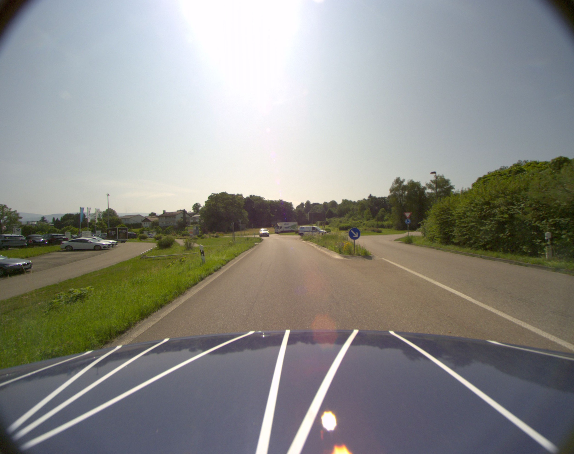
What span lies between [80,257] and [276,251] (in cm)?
2058

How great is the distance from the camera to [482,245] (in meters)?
10.0

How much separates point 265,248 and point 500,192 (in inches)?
583

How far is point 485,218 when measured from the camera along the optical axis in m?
9.82

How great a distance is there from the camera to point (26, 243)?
21.6 m

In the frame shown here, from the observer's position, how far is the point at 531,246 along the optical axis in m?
7.80

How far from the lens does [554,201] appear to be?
748 centimetres

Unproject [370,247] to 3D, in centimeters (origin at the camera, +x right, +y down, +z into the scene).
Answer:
(700, 158, 1704)

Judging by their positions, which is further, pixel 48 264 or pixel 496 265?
pixel 48 264

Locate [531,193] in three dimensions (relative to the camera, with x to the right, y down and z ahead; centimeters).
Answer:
(993, -144, 822)

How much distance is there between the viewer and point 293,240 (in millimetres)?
29529

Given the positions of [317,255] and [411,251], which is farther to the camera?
[411,251]

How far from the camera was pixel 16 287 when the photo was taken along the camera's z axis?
11008 millimetres

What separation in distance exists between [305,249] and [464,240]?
9.64m

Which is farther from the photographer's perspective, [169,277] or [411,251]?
[411,251]

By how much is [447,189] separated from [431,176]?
5367 cm

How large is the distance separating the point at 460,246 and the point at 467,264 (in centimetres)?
266

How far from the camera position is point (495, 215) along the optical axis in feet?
30.4

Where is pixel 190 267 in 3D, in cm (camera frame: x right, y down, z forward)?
(-427, 167, 882)

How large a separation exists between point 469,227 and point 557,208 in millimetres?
3191

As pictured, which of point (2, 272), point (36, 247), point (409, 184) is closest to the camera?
point (2, 272)

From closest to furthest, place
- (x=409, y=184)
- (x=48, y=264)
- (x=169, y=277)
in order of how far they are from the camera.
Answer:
1. (x=169, y=277)
2. (x=48, y=264)
3. (x=409, y=184)

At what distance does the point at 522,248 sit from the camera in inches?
321
